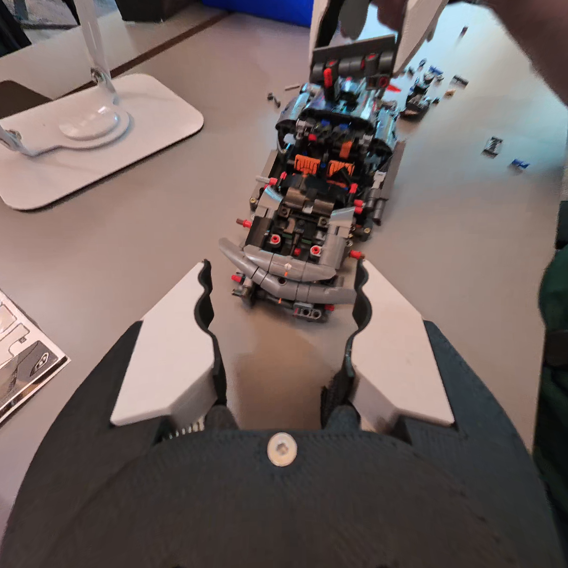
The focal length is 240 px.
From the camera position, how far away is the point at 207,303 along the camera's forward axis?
0.102 m

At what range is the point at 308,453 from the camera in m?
0.049

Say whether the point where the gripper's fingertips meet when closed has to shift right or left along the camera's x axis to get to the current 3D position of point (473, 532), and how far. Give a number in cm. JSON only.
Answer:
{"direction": "right", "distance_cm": 3.1}

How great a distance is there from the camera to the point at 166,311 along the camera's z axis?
9.2 centimetres

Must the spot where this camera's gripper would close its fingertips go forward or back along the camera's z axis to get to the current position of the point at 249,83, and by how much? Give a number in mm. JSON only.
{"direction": "forward", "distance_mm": 194}

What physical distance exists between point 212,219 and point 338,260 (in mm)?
136

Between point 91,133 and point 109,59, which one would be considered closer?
point 91,133

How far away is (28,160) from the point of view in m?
0.257

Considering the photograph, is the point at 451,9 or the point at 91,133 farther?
the point at 451,9

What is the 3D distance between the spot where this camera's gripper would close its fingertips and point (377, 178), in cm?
12.2

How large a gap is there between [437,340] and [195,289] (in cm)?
9.5

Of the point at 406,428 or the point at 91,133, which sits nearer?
the point at 406,428

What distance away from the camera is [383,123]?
0.745 ft

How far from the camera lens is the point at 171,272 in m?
0.208

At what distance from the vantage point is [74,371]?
171mm

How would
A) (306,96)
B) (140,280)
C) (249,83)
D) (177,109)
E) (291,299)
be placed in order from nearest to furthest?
1. (291,299)
2. (140,280)
3. (306,96)
4. (177,109)
5. (249,83)

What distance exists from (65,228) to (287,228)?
0.212 m

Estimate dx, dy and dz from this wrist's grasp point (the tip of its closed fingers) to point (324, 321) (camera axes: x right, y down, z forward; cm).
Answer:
(3.3, 4.6, 4.0)

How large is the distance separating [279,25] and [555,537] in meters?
0.651

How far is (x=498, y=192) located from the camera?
262 mm

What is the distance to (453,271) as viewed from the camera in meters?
0.217

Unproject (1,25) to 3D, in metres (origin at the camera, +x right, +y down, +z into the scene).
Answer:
(-0.853, -0.780, 0.719)

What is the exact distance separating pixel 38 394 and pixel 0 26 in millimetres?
1223

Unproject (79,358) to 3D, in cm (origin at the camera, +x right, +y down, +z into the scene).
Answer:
(-15.0, 5.4, 17.5)

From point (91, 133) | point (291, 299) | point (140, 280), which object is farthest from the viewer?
point (91, 133)

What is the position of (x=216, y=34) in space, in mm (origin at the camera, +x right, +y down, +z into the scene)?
(-117, -429, 410)

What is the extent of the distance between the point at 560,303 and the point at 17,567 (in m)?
0.315
